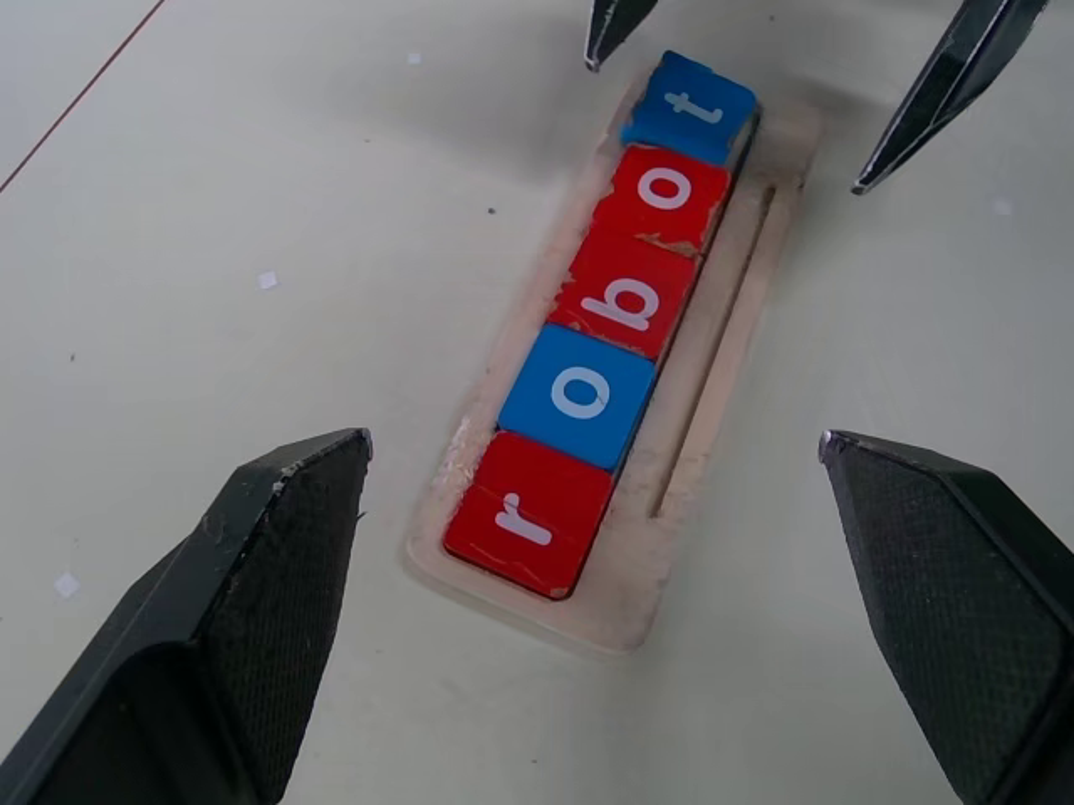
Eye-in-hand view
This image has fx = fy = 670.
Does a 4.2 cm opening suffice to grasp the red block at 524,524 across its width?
yes
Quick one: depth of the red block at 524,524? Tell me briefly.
Approximately 15.6 cm.
